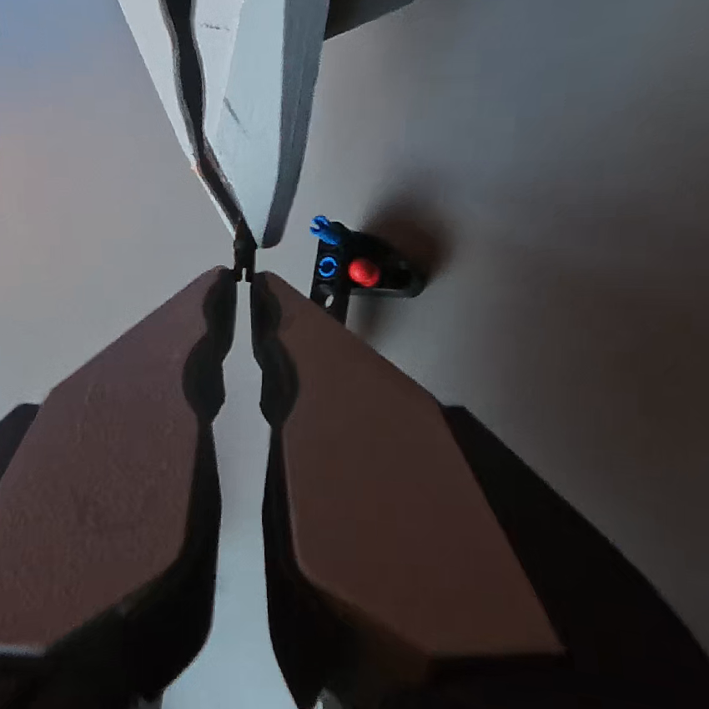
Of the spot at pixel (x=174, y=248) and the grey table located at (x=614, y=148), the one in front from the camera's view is the grey table located at (x=614, y=148).
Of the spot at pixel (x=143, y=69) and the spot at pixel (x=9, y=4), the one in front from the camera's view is the spot at pixel (x=143, y=69).
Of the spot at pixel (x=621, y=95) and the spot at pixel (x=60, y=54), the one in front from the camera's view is the spot at pixel (x=621, y=95).
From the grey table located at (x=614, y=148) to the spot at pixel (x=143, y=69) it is 6.2 inches.
